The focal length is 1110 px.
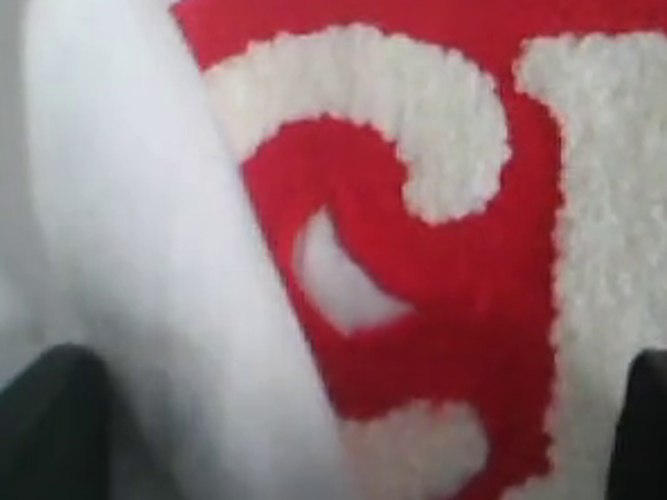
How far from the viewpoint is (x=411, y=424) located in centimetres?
13.9

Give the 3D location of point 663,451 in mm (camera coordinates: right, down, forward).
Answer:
(31, 19, 107)

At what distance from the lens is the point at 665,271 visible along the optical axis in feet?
0.41

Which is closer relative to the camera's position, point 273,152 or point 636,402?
point 636,402

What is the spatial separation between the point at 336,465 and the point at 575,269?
39 millimetres

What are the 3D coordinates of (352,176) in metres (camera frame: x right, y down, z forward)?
(0.002, -0.010, 0.145)

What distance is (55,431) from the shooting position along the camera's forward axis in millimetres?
102

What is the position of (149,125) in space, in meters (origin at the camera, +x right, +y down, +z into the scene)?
(-0.025, -0.017, 0.151)

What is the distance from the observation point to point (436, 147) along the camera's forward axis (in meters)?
0.14

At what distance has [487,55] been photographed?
0.451 ft

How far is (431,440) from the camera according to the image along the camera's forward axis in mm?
137

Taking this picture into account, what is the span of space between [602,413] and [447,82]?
0.146 ft

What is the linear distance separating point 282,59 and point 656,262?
56 mm

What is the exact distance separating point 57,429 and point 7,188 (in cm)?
6.2

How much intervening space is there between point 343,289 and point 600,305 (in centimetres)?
3.4

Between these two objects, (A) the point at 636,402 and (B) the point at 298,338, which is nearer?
(A) the point at 636,402

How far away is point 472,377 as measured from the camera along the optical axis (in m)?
0.14

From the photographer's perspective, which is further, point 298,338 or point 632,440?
point 298,338

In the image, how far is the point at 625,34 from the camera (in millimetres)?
130

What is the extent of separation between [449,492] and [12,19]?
87 millimetres

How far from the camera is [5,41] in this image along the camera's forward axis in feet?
0.51
